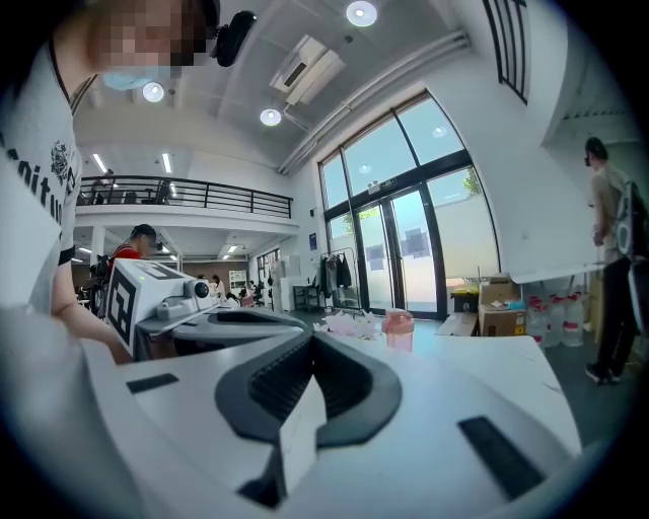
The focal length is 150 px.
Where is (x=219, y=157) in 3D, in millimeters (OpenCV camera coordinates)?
(-2839, -2992, 3594)

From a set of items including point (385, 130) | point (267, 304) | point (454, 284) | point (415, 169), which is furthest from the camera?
point (267, 304)

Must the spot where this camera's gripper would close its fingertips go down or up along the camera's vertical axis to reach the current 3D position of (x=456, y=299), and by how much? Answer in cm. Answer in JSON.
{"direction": "down", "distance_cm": 51.6}

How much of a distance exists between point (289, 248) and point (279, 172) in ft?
8.78

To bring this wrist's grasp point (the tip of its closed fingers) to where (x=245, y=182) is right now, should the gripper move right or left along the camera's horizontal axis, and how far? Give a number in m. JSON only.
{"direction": "left", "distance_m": 2.043}

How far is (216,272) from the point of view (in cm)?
584.0

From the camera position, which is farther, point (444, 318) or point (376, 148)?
point (376, 148)

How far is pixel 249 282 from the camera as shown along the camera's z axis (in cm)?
608.0

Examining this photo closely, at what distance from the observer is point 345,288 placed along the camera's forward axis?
320.8 cm

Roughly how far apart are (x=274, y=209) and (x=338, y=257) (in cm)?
259.1

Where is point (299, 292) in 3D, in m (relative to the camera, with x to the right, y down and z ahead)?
(-0.465, 0.960, 4.295)

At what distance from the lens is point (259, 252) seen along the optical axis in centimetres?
601.2

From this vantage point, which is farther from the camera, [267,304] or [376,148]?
[267,304]

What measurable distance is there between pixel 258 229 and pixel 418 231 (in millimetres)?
3703

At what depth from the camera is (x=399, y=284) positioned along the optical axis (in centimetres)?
265.5

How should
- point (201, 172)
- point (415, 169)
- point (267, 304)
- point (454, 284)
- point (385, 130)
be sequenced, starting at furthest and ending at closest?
point (267, 304)
point (201, 172)
point (385, 130)
point (415, 169)
point (454, 284)

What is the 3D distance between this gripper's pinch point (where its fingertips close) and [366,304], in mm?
3408

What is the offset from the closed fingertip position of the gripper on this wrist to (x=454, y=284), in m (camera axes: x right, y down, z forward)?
(2.211, 0.352, 1.820)

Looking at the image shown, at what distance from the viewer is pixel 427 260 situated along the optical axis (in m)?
2.27

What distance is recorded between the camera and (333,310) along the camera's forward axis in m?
3.74

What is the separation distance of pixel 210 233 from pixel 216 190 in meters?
1.36

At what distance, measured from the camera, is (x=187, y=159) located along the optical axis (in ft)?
9.93

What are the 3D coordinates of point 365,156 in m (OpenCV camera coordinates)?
(1.155, -2.383, 3.090)

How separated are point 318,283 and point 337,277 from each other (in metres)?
0.56

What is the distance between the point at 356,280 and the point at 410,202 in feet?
6.39

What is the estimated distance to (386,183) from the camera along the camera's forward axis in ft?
8.90

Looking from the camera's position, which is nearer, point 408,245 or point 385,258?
point 408,245
